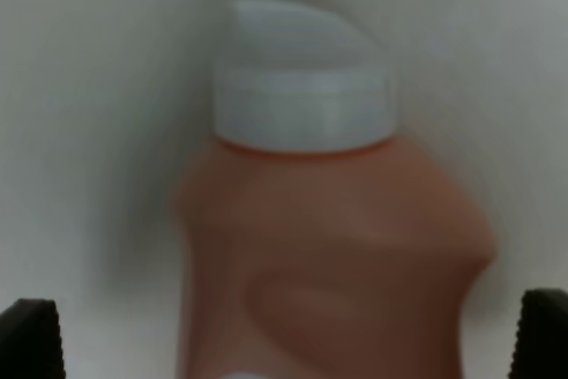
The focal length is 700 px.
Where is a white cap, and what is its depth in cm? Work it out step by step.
Location: (304, 82)
Endpoints: (214, 73), (391, 78)
Size in the image = √((391 − 214)² + (78 − 73)²) = 177 px
Real size ≈ 3.3 cm
Depth = focal length × real size ÷ size in the image = 700 × 3.3 ÷ 177 = 13.1 cm
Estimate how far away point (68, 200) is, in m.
0.143
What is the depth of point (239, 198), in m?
0.128
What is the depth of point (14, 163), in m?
0.142
